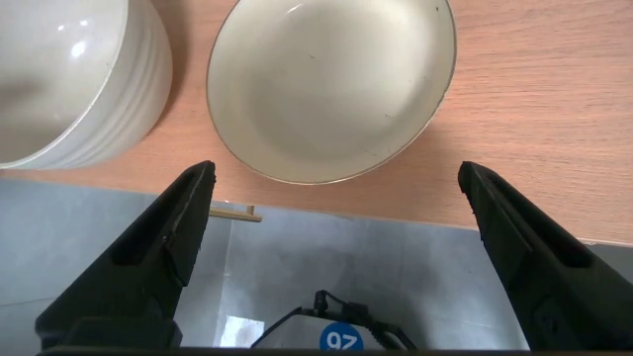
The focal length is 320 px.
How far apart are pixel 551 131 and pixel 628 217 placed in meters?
0.054

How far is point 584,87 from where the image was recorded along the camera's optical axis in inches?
6.85

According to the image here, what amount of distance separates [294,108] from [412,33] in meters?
0.090

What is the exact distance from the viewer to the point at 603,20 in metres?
0.179

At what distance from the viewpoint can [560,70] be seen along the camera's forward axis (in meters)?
0.179

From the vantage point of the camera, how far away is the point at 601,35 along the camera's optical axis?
0.583 ft

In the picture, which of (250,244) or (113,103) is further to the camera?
(250,244)

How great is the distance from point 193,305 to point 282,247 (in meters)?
0.316

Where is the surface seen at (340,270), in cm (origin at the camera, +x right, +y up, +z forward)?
(7.8, -28.7, 99.4)

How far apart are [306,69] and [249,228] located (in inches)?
36.11

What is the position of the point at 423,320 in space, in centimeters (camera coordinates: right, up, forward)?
(30.9, -40.9, 91.5)

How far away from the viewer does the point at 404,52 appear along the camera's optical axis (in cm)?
20.3

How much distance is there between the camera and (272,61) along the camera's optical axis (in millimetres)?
239

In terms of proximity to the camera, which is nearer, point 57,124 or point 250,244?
point 57,124

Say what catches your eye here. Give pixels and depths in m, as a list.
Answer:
- deep bowl [68,80]: 0.268 m
- shallow bowl [331,89]: 0.219 m

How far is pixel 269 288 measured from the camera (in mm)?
1055

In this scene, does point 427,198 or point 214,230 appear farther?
point 214,230

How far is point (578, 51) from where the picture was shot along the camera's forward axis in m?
0.179
